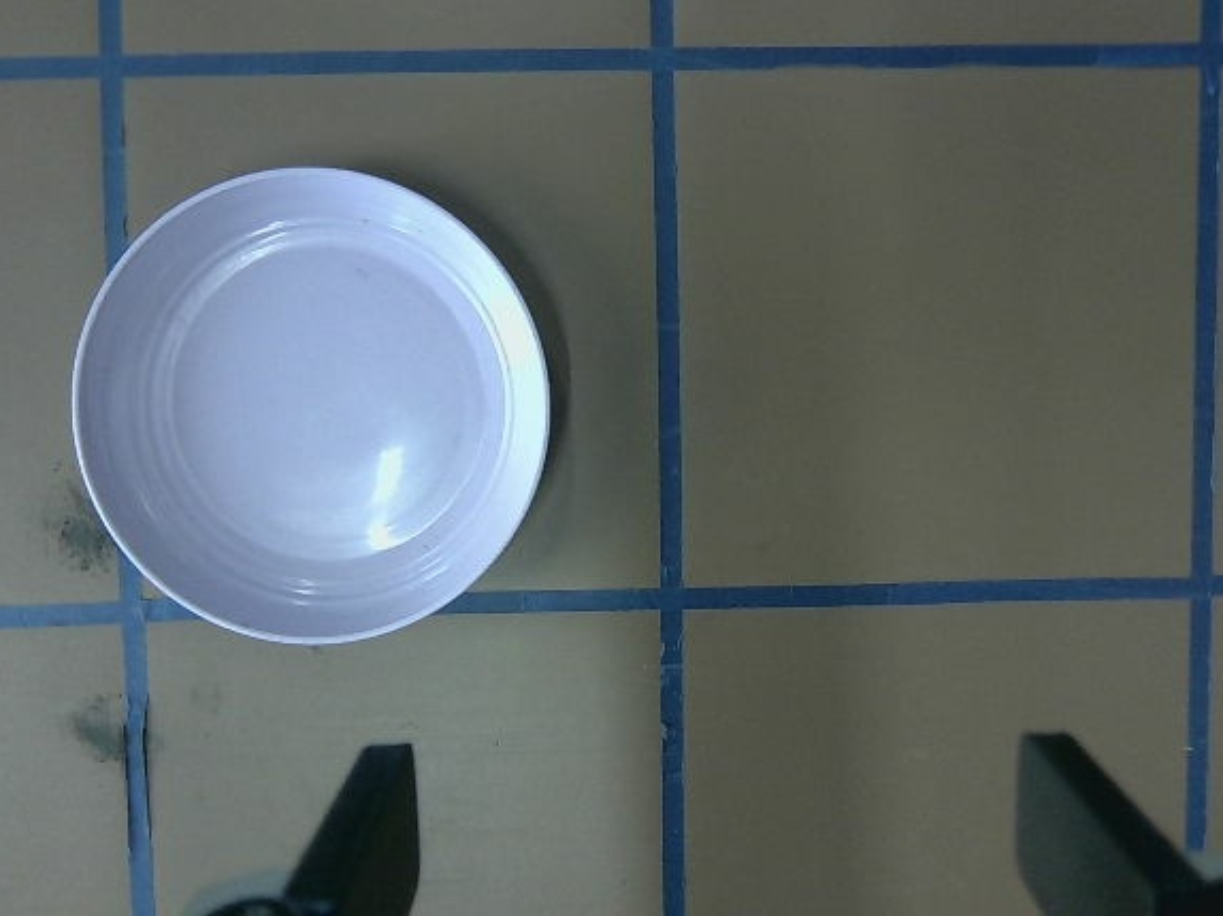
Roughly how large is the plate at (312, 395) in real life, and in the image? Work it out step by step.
True span ≈ 19.7 cm
Opposite edges: (73, 405), (548, 405)
Span in pixels = 548 - 73 = 475 px
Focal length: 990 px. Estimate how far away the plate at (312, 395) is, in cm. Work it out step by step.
Distance from the camera = focal length · true span / span in pixels = 990 · 19.7 / 475 = 41.1 cm
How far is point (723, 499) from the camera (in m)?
0.441
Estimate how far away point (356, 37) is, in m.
0.430
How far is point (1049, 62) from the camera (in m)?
0.435
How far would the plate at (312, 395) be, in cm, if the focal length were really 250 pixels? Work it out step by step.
Distance from the camera = focal length · true span / span in pixels = 250 · 19.7 / 475 = 10.4 cm
